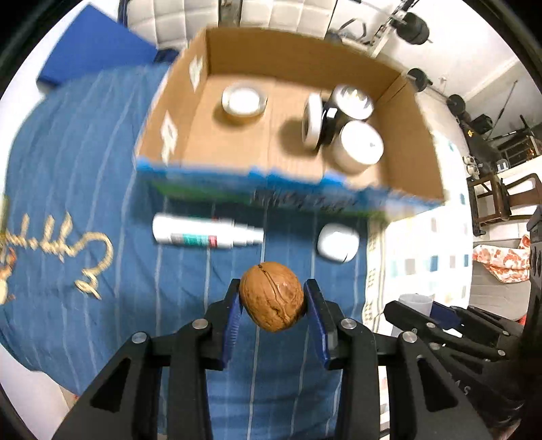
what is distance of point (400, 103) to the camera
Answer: Approximately 0.223 m
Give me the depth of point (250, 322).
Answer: Approximately 0.243 m
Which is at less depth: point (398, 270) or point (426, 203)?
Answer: Point (426, 203)
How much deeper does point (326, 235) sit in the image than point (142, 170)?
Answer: Approximately 0.106 m
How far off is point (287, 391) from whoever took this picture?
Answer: Approximately 0.233 m
